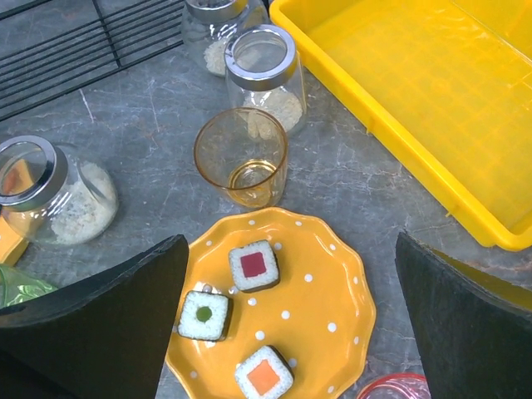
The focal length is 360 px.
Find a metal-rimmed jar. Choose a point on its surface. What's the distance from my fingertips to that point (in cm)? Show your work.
Where the fingertips would meet: pixel (289, 242), depth ≈ 14.9 cm
Metal-rimmed jar: pixel (264, 68), depth ≈ 33.4 cm
Forward = object depth − fingertip depth = 33.4 − 14.9 = 18.5 cm
Right of the fingertips ≈ -2.5 cm
Down from the fingertips ≈ -14.0 cm
Distance = √(forward² + right² + down²) = √(18.5² + (-2.5)² + (-14.0)²) = 23.3 cm
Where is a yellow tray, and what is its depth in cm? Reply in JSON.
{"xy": [490, 87], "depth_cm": 42.4}
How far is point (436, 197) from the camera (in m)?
0.37
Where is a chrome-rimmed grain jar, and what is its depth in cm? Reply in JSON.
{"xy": [215, 18], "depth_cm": 37.4}
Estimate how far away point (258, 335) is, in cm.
33.3
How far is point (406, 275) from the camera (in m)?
0.14
